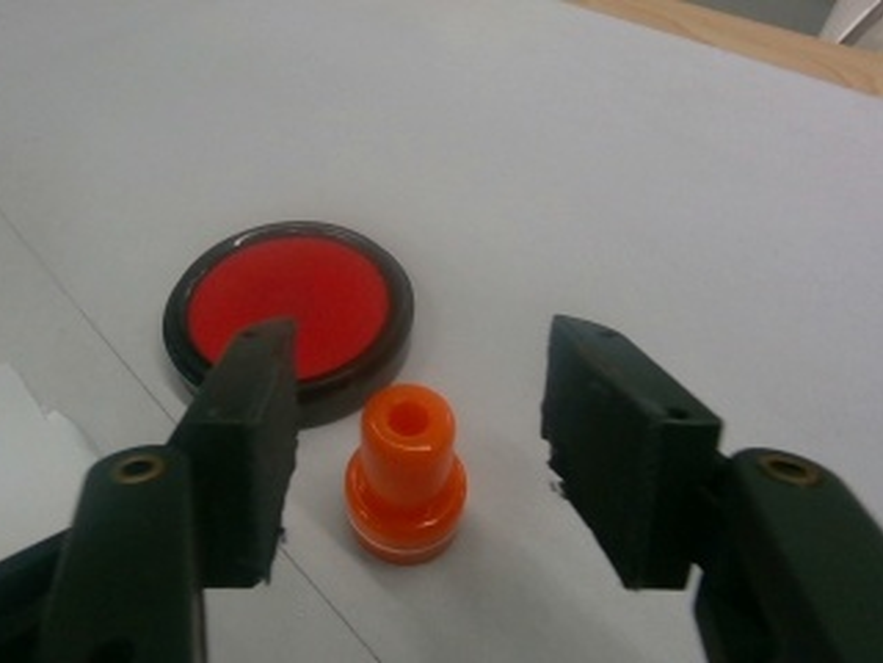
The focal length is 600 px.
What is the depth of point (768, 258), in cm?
18.9
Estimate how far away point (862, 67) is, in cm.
30.9
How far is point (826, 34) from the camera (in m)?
1.290
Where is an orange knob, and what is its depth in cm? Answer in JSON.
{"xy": [404, 473], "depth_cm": 11.2}
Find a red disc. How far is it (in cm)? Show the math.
Position in the image: (302, 280)
Opposite edges: (189, 309), (387, 309)
Span in pixels = 387 - 189 = 198 px
Real span: about 5.5 cm
Distance = focal length * real span / span in pixels = 600 * 5.5 / 198 = 16.7 cm
